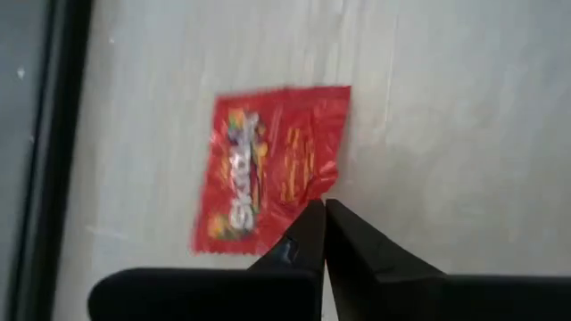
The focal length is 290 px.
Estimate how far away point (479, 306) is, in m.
0.03
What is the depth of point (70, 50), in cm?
18.3
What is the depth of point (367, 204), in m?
0.14
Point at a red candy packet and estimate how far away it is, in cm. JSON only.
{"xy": [277, 126], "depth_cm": 14.2}
